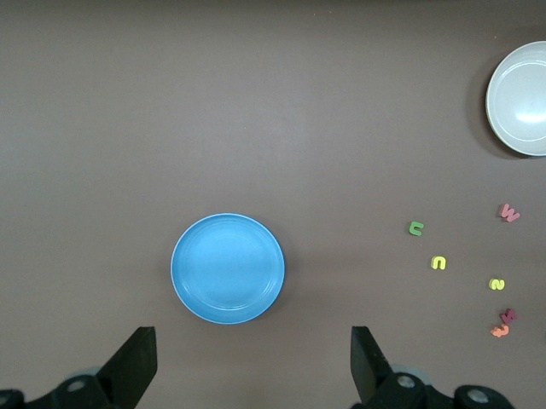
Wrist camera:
Fingertips to the blue plate @ 227,268: how far?
Answer:
439 mm
